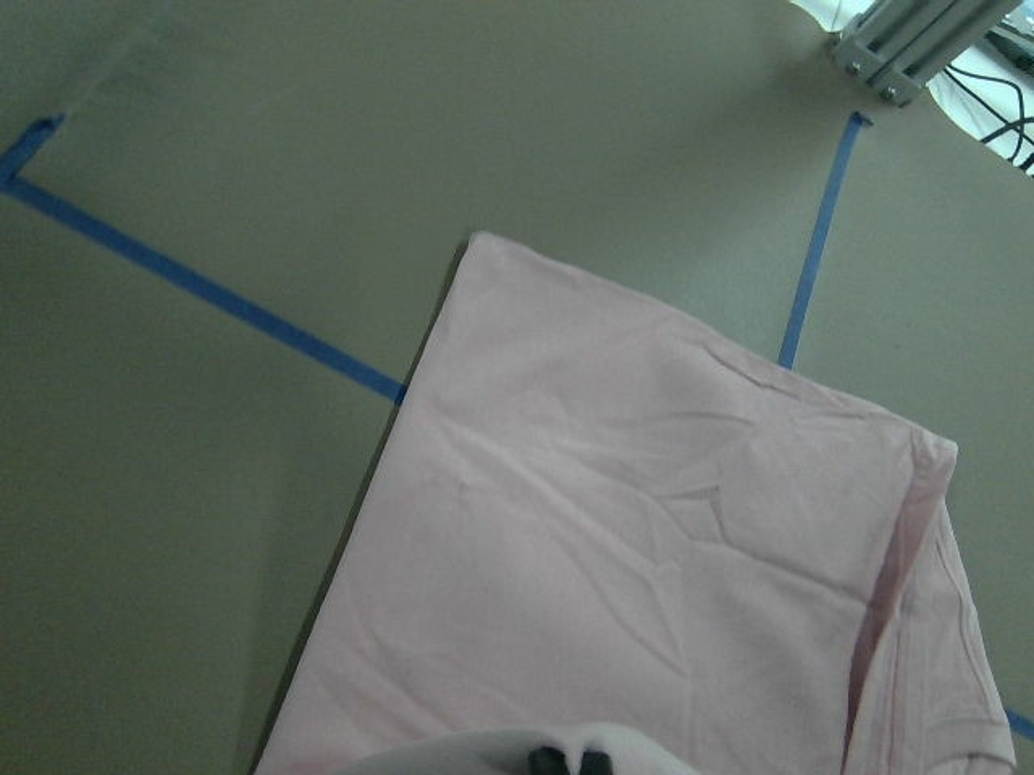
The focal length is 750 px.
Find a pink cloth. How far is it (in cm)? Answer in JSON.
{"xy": [626, 523], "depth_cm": 38.5}
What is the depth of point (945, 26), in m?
0.486
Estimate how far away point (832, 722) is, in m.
0.386
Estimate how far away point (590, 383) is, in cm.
40.6
